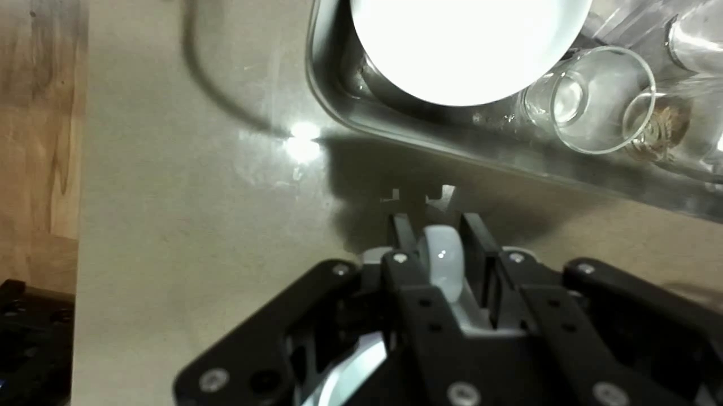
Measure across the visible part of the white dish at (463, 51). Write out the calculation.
Real size ≈ 13.4 cm
Edge pixels: (366, 53), (564, 53)
Size in pixels = 564 − 366 = 198 px
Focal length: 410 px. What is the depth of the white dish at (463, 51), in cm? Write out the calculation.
Distance = focal length × real size ÷ size in pixels = 410 × 13.4 ÷ 198 = 27.7 cm
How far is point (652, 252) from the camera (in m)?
0.214
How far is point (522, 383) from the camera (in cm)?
8.2
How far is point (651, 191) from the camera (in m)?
0.334
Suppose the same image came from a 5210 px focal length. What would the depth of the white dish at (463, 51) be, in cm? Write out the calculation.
Distance = focal length × real size ÷ size in pixels = 5210 × 13.4 ÷ 198 = 352.6 cm
